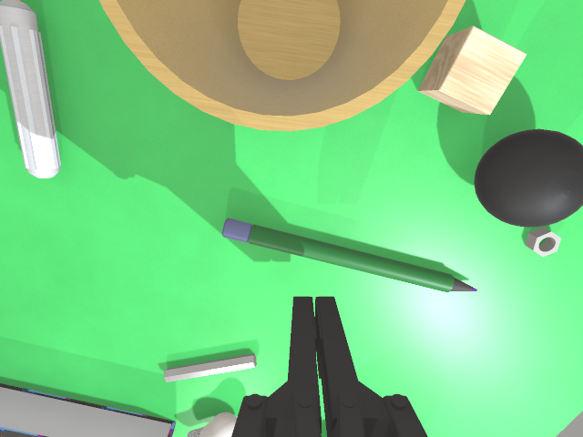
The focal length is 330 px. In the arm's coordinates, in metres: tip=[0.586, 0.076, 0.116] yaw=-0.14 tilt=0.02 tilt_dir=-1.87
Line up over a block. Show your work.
Block: pixel (472, 71)
Going straight down, the gripper lands at: (310, 280)
Offset right in the image: about 0.059 m
Offset up in the image: about 0.109 m
Image right, in the arm's axes = (cos(yaw), sin(yaw)) = (cos(-0.14), sin(-0.14)) = (0.990, -0.140)
Image up, in the arm's axes = (-sin(yaw), cos(yaw)) = (0.140, 0.990)
Move = offset right * image right + offset up * image up = 0.059 * (0.990, -0.140) + 0.109 * (0.140, 0.990) = (0.074, 0.100) m
Goal = tip + move = (0.586, 0.076) + (0.074, 0.100) = (0.660, 0.176) m
Distance to move = sqrt(0.074^2 + 0.100^2) = 0.124 m
Lined up to begin with (within 0.02 m)? 0.124 >= 0.02, so no
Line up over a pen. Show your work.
Pen: pixel (342, 256)
Going straight down, the gripper lands at: (310, 280)
Offset right in the image: about 0.015 m
Offset up in the image: about 0.021 m
Image right, in the arm's axes = (cos(yaw), sin(yaw)) = (cos(-0.14), sin(-0.14)) = (0.990, -0.140)
Image up, in the arm's axes = (-sin(yaw), cos(yaw)) = (0.140, 0.990)
Move = offset right * image right + offset up * image up = 0.015 * (0.990, -0.140) + 0.021 * (0.140, 0.990) = (0.018, 0.019) m
Goal = tip + move = (0.586, 0.076) + (0.018, 0.019) = (0.604, 0.095) m
Distance to move = sqrt(0.018^2 + 0.019^2) = 0.026 m
Lined up to begin with (within 0.02 m)? 0.026 >= 0.02, so no
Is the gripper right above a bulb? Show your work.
Bulb: pixel (217, 427)
Going straight down, the gripper lands at: (310, 280)
Offset right in the image: about -0.059 m
Offset up in the image: about -0.099 m
Image right, in the arm's axes = (cos(yaw), sin(yaw)) = (cos(-0.14), sin(-0.14)) = (0.990, -0.140)
Image up, in the arm's axes = (-sin(yaw), cos(yaw)) = (0.140, 0.990)
Move = offset right * image right + offset up * image up = -0.059 * (0.990, -0.140) + (-0.099) * (0.140, 0.990) = (-0.072, -0.090) m
Goal = tip + move = (0.586, 0.076) + (-0.072, -0.090) = (0.514, -0.014) m
Distance to move = sqrt((-0.072)^2 + (-0.090)^2) = 0.115 m
Lined up (within 0.02 m)? 0.115 >= 0.02, so no
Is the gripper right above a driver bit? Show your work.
Driver bit: pixel (210, 368)
Going straight down, the gripper lands at: (310, 280)
Offset right in the image: about -0.061 m
Offset up in the image: about -0.058 m
Image right, in the arm's axes = (cos(yaw), sin(yaw)) = (cos(-0.14), sin(-0.14)) = (0.990, -0.140)
Image up, in the arm's axes = (-sin(yaw), cos(yaw)) = (0.140, 0.990)
Move = offset right * image right + offset up * image up = -0.061 * (0.990, -0.140) + (-0.058) * (0.140, 0.990) = (-0.069, -0.049) m
Goal = tip + move = (0.586, 0.076) + (-0.069, -0.049) = (0.517, 0.027) m
Distance to move = sqrt((-0.069)^2 + (-0.049)^2) = 0.085 m
Lined up (within 0.02 m)? 0.085 >= 0.02, so no
